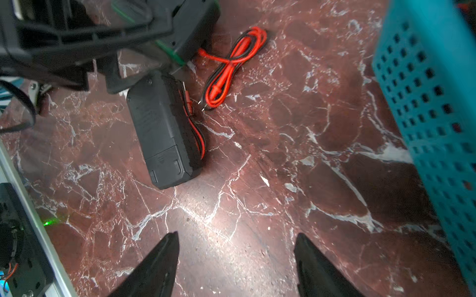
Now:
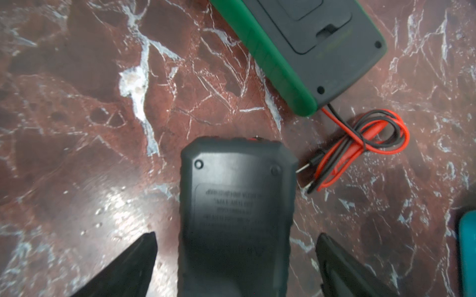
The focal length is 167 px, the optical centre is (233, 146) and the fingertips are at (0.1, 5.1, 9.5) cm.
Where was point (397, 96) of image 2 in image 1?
[277, 2]
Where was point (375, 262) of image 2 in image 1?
[289, 130]
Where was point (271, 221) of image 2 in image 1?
[157, 105]
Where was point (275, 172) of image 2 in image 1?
[150, 85]
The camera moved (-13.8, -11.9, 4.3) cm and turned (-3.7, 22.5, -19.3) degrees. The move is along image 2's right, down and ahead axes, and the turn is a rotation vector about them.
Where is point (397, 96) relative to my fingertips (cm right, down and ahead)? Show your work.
Same point in image 1: (277, 2)
Lens distortion: small
Corrected for the turn = (277, 2) rotated by (3.7, -22.5, 19.3) degrees = (258, 7)
Shift in x = 258 - 397 = -139 px
Pixels from centre = 258 - 233 = 25 px
Depth = (focal length × move right - pixels from centre × move ahead) / shift = (167 × (-13.8) - 25 × 4.3) / (-139) = (-2304.6 - 107.5) / (-139) = -2412.1 / (-139) = 17.4 cm
Right of the camera ≈ 17.1 cm
Down from the camera ≈ -4.8 cm
From the fingertips = (right, down, depth) - fingertips = (17.1, -4.8, 17.4) - (0.1, 5.1, 9.5) = (17.0, -9.9, 7.9) cm
Would the fingertips close on that exact spot? no
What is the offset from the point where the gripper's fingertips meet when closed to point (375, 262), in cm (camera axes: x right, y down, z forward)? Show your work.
Same point in image 1: (289, 130)
Lens distortion: small
Corrected for the turn = (289, 130) rotated by (3.7, -22.5, 19.3) degrees = (226, 128)
Shift in x = 226 - 375 = -149 px
Pixels from centre = 226 - 233 = -7 px
Depth = (focal length × move right - pixels from centre × move ahead) / shift = (167 × (-13.8) - (-7) × 4.3) / (-149) = (-2304.6 - (-30.1)) / (-149) = -2274.5 / (-149) = 15.3 cm
Right of the camera ≈ 13.0 cm
Down from the camera ≈ 10.0 cm
From the fingertips = (right, down, depth) - fingertips = (13.0, 10.0, 15.3) - (0.1, 5.1, 9.5) = (12.9, 4.9, 5.8) cm
Would the fingertips close on that exact spot? no
